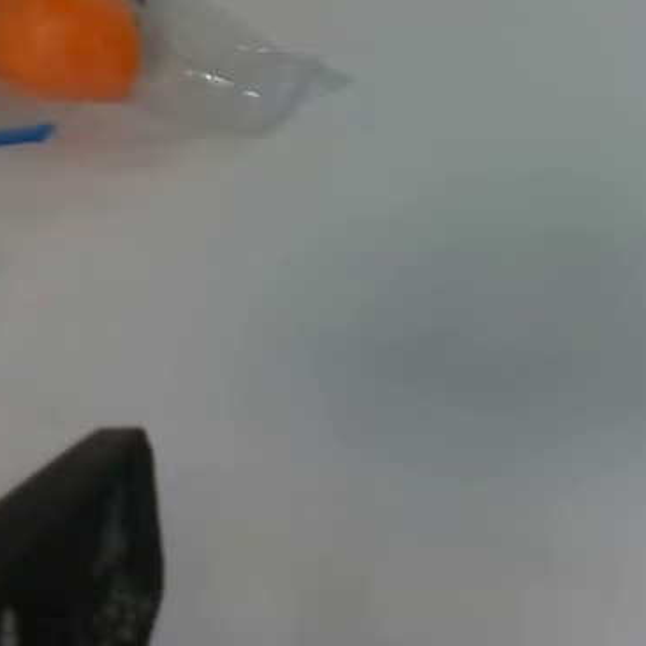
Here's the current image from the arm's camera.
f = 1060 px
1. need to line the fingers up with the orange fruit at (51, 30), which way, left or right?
Left.
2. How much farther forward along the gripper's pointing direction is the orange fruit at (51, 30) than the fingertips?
Approx. 38.2 centimetres.
